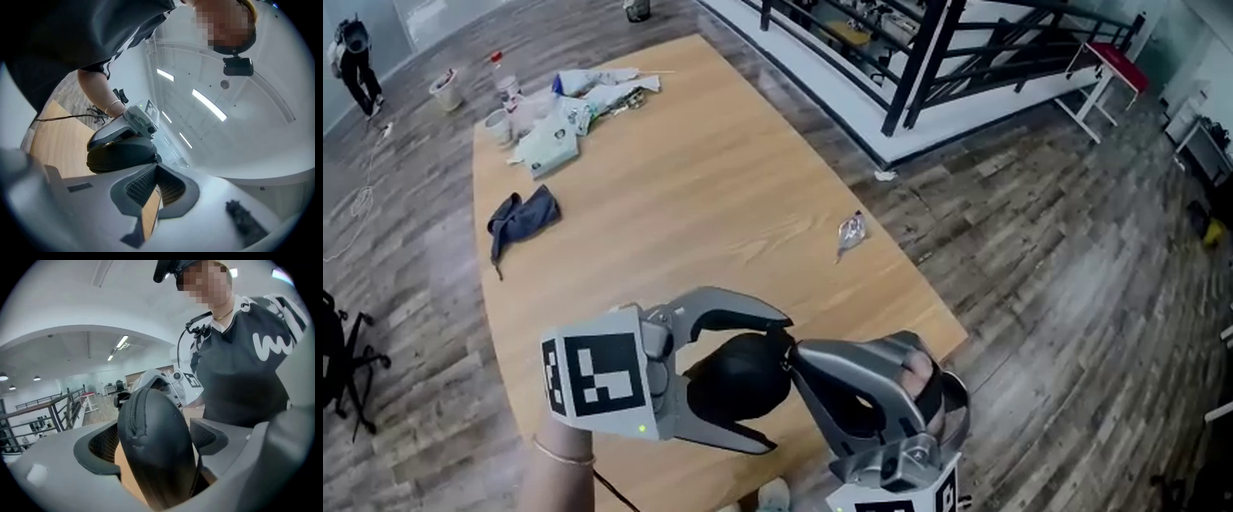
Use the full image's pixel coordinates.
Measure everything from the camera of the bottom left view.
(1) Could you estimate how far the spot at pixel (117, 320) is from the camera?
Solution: It's about 1.119 metres away.
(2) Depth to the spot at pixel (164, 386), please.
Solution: The depth is 0.173 metres.
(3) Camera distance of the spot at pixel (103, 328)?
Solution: Close to 1.031 metres.
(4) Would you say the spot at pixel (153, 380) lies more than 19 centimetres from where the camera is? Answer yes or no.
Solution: No.
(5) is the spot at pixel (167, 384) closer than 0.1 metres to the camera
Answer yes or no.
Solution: No.
